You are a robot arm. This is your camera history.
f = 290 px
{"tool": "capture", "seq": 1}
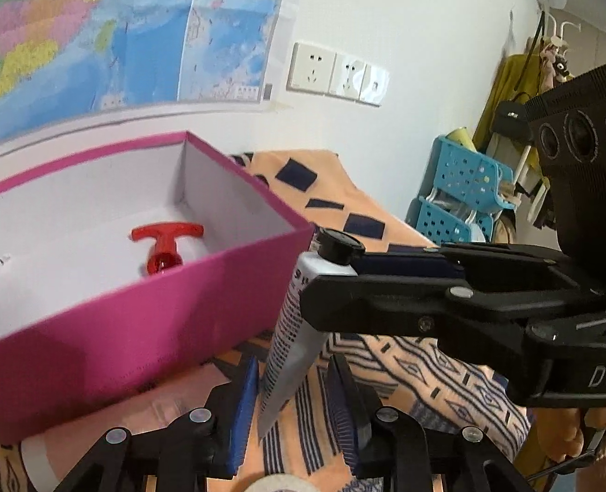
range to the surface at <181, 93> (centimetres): 32.1
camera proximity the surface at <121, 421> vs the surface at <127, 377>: surface at <121, 421>
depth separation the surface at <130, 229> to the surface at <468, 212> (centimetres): 48.0
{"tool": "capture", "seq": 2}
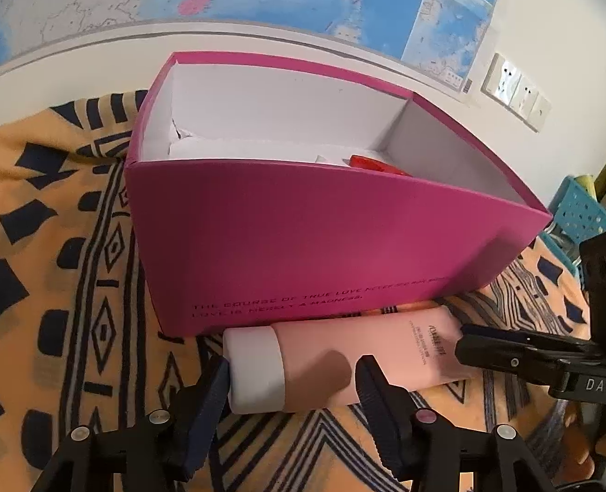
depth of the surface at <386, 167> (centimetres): 32.2
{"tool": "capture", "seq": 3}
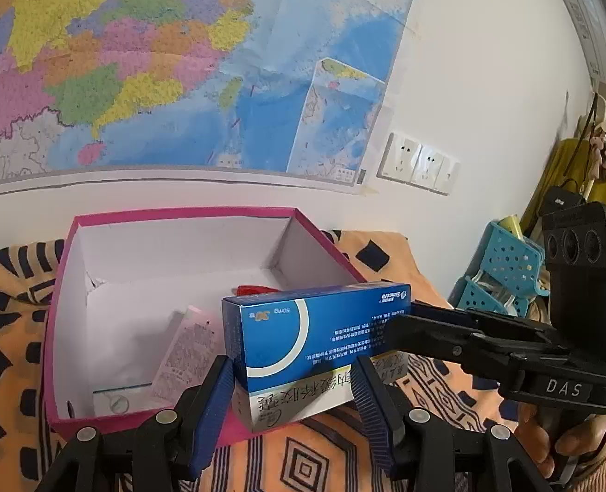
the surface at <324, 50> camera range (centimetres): 33.3
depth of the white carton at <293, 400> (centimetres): 11.2
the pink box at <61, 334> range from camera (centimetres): 15.2
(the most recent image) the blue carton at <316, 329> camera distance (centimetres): 12.0
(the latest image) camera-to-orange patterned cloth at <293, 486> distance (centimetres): 17.7
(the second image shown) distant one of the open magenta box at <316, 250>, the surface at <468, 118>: surface at <468, 118>
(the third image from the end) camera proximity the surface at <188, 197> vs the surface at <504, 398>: surface at <504, 398>
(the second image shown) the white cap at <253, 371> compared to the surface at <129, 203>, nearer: surface at <129, 203>
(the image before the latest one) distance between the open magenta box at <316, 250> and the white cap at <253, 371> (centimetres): 5.8
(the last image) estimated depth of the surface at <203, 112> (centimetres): 31.4
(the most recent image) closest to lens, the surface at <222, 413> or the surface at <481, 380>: surface at <222, 413>
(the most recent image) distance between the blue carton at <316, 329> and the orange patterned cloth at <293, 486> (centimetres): 17.4
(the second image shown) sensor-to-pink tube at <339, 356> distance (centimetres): 12.7
